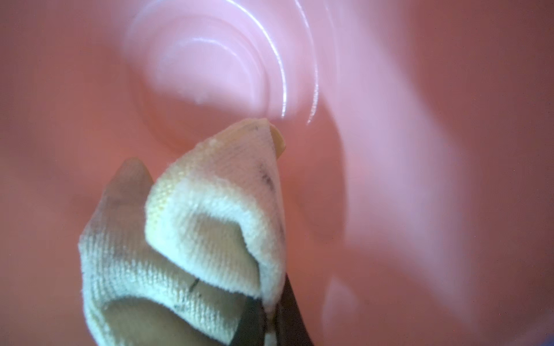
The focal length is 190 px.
Distance between the spot at (230, 313) and the spot at (179, 213) please
(in m)

approx. 0.044 m

Give me the depth of the spot at (274, 273). (in m)

approx. 0.079 m

What's the depth to the spot at (219, 212)? (in m)

approx. 0.077 m

Please compute the straight-line distance between the spot at (164, 225) and the spot at (119, 261). (in m)

approx. 0.027 m

Estimate the camera's range to the spot at (119, 261). (in m)

approx. 0.079 m

